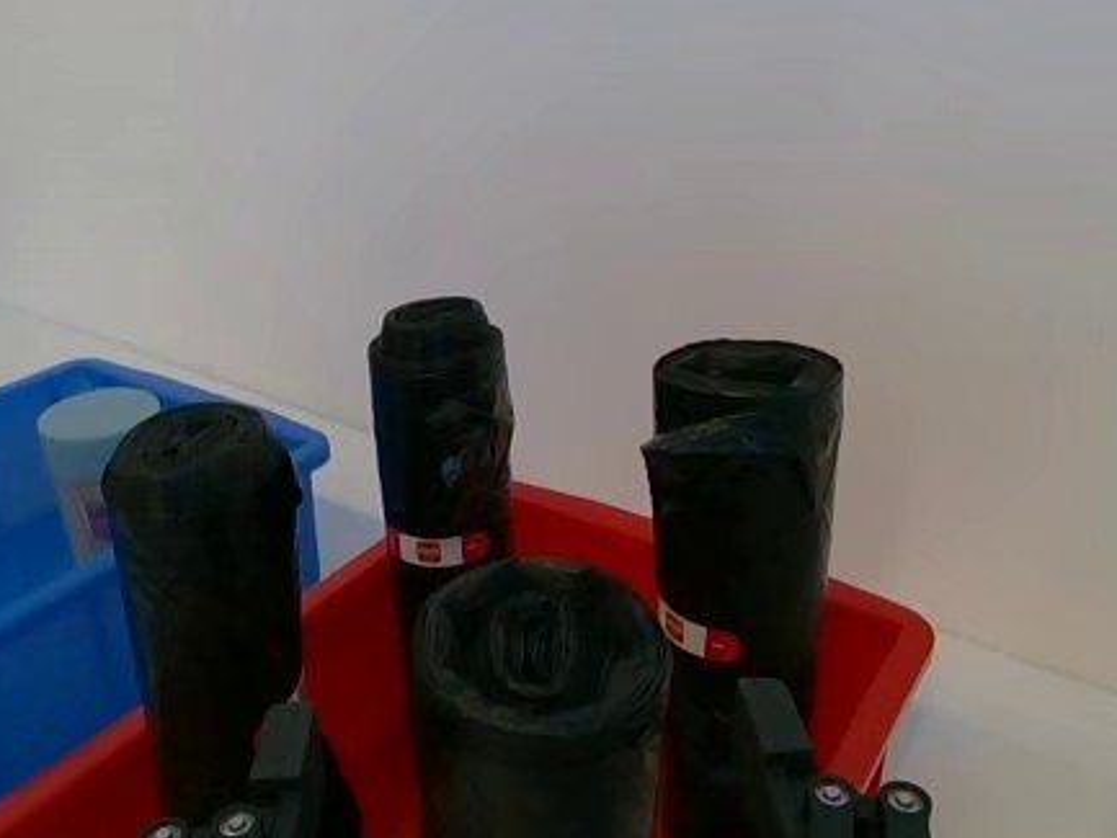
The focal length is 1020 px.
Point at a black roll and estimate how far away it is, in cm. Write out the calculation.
Pixel: (540, 661)
Edge pixels: (421, 752), (658, 736)
Size in the image = √((658 − 421)² + (752 − 736)²) = 238 px
True size ≈ 3.7 cm
Depth = focal length × true size / size in the image = 1020 × 3.7 / 238 = 15.9 cm
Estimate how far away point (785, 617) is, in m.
0.27
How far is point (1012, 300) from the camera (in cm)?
35.4
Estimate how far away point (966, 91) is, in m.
0.34
